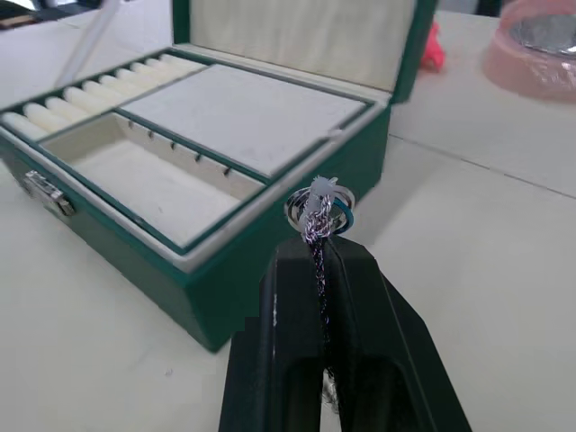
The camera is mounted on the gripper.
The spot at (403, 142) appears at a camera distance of 11.5 in.
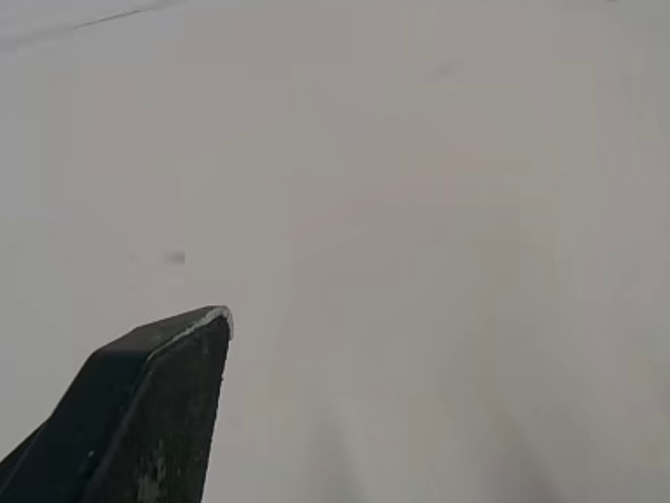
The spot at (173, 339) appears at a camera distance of 3.3 in.
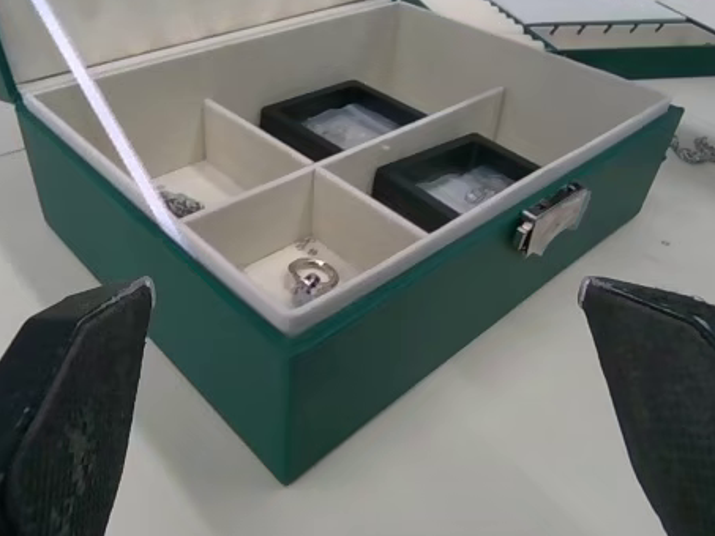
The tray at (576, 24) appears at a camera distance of 18.5 in.
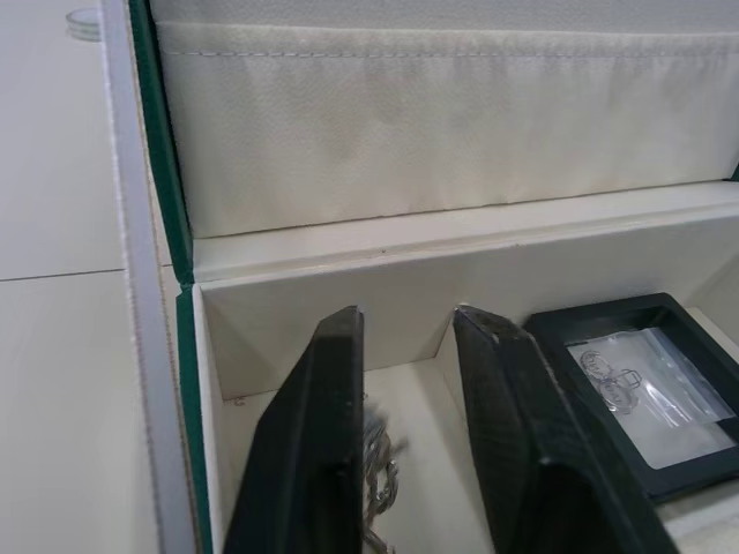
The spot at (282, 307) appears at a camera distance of 5.1 in.
